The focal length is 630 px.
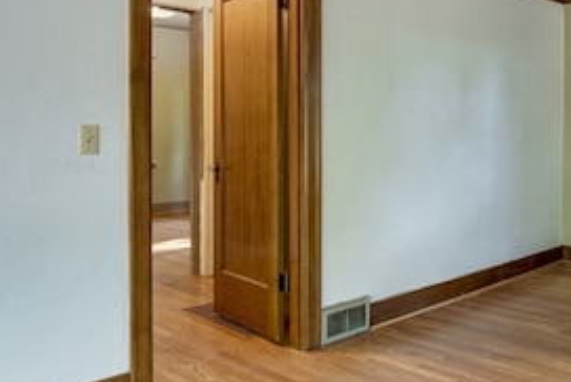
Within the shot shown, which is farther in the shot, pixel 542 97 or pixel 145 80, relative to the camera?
pixel 542 97

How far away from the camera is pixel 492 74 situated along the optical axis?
4.32 m

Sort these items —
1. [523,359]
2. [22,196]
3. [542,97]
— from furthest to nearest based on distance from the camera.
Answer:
[542,97] > [523,359] > [22,196]

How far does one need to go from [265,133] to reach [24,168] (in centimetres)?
132

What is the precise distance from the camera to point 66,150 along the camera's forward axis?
2.64 m

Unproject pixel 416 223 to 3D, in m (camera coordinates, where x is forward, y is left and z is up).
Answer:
(3.93, -0.84, -0.21)

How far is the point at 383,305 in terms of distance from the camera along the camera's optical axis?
378 centimetres

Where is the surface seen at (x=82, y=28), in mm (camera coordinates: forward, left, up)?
(2623, 752, 639)

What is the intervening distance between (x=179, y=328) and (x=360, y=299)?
1072 millimetres

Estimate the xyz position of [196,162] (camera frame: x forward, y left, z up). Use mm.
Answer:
(5302, 662, 243)

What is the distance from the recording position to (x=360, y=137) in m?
3.59

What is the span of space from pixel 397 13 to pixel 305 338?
6.37ft

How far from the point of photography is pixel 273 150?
3.49m

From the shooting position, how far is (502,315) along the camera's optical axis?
12.5 ft

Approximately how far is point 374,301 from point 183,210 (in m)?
6.06

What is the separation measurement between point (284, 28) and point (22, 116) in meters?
1.39

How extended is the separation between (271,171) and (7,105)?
4.49 feet

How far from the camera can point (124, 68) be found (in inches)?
107

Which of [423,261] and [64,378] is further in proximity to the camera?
[423,261]

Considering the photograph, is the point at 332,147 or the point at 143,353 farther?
the point at 332,147

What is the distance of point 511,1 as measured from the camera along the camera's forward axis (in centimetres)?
441

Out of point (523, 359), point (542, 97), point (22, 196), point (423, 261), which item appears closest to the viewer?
point (22, 196)

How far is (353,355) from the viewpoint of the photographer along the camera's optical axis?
3323 millimetres
